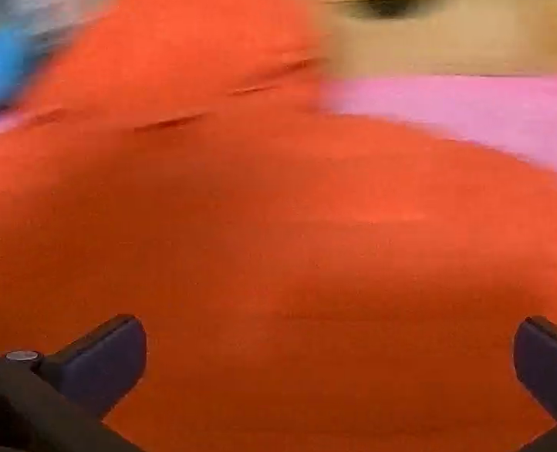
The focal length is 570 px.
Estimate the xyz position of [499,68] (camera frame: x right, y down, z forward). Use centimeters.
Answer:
(18.0, -12.8, 43.8)

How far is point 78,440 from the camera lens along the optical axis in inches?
2.75

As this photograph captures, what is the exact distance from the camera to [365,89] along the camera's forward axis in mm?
431

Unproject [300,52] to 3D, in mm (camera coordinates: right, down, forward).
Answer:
(14, -117, 380)

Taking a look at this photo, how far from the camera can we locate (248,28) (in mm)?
381

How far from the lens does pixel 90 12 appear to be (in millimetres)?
507

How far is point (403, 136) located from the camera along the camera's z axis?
11.77 inches

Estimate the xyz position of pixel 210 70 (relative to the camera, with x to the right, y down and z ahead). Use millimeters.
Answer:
(-48, -105, 385)

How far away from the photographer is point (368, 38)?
1.465 feet

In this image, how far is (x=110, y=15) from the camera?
0.437 metres

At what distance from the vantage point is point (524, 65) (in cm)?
43.3

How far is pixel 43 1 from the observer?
0.497 m
